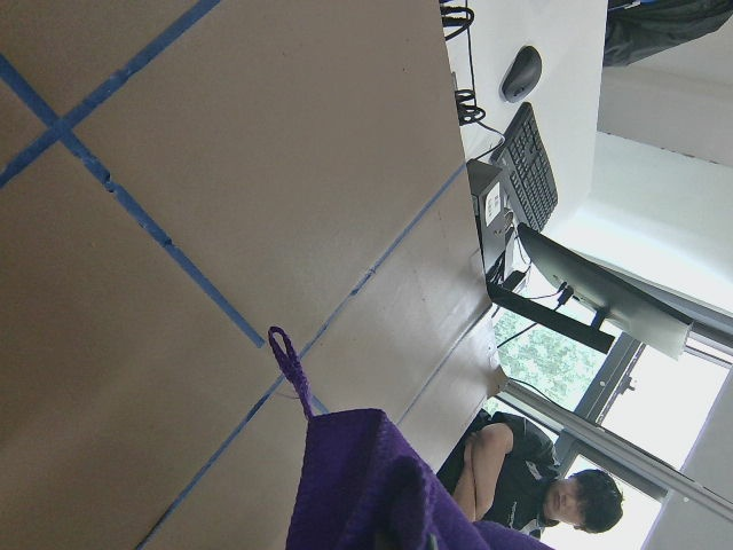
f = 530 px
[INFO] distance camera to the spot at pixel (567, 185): 1498 mm
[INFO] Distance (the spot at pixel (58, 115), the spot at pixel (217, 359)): 290 mm
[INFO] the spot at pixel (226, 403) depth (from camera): 605 mm
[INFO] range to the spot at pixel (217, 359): 563 mm
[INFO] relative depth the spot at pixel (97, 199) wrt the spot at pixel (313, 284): -242 mm
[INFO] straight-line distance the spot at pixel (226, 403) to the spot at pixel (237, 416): 34 mm
